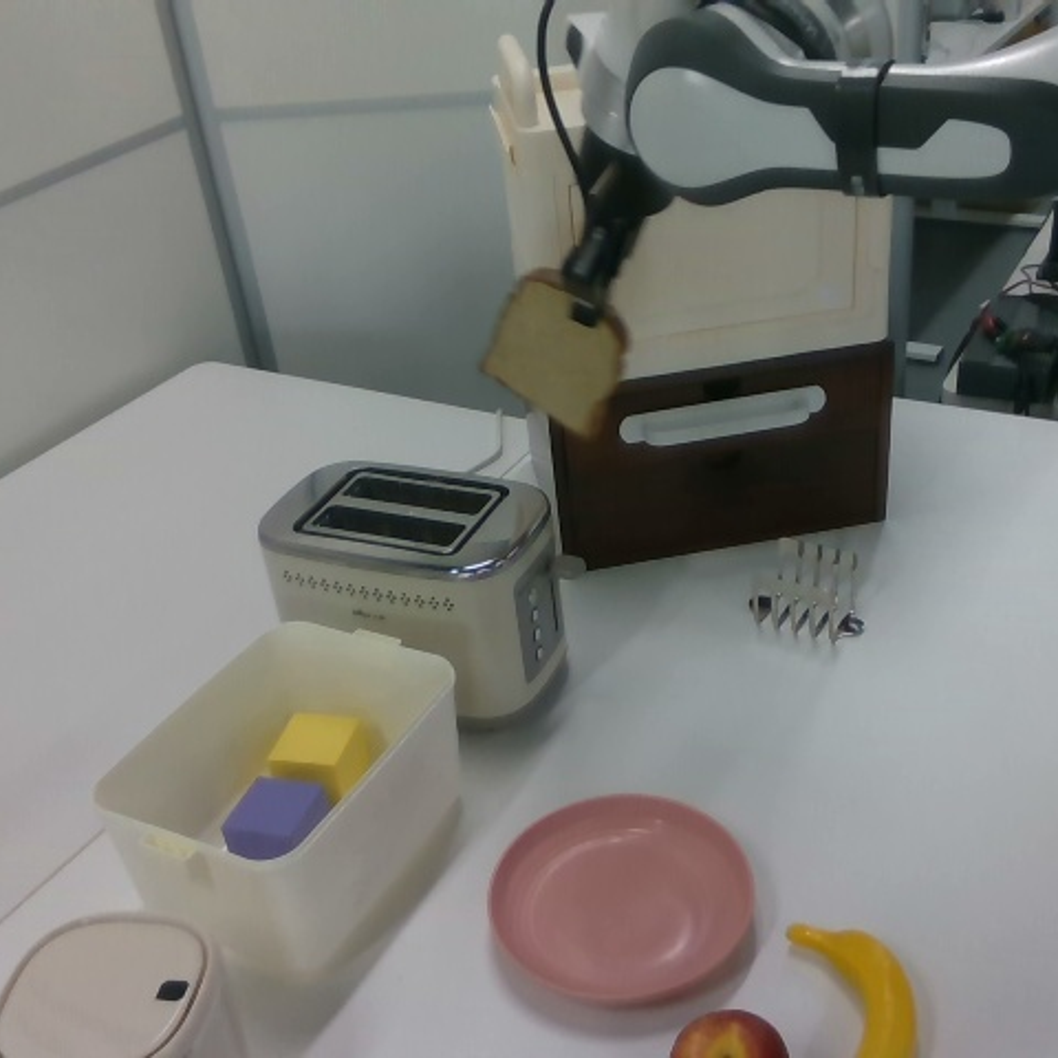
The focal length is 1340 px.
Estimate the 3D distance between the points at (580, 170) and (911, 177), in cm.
30.1
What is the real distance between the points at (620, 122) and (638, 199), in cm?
6.4
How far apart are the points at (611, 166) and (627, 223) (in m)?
0.064
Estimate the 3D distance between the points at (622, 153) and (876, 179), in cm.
26.5
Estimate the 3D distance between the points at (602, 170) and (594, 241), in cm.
5.4
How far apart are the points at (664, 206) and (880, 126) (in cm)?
27.4
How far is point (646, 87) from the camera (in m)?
0.729
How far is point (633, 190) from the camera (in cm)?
90.9
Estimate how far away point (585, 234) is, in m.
0.942
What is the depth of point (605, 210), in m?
0.925
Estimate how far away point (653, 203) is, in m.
0.922
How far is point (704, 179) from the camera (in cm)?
74.1
